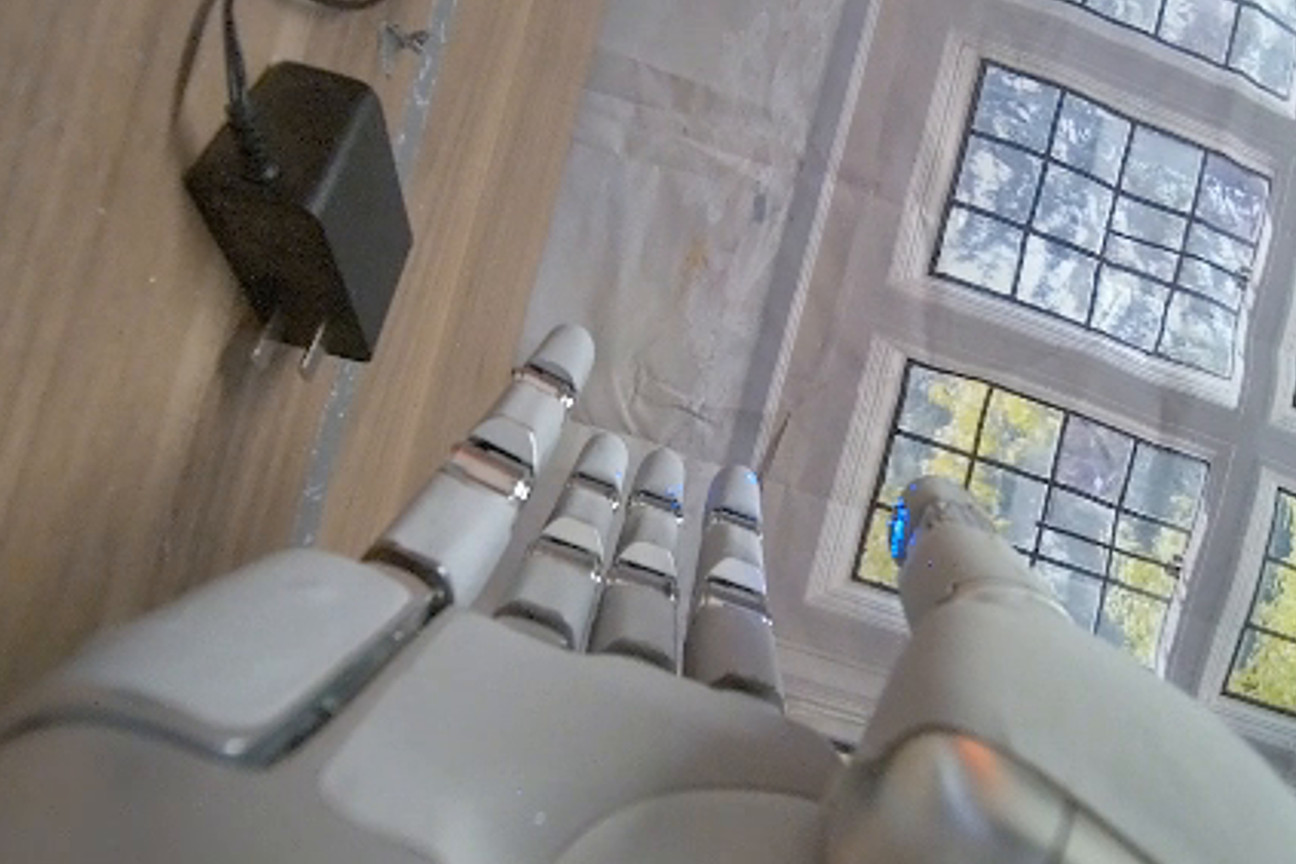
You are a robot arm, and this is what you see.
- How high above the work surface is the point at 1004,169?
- 337 millimetres.
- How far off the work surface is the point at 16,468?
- 0 millimetres.
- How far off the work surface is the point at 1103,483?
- 473 millimetres.
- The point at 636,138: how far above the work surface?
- 50 millimetres.
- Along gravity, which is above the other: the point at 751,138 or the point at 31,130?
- The point at 751,138.
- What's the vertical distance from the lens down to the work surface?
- 115 millimetres.
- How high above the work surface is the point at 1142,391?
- 491 millimetres.
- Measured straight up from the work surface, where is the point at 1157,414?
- 508 millimetres.
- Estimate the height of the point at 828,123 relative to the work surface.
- 193 millimetres.
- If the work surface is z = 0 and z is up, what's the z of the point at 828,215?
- 208 millimetres.
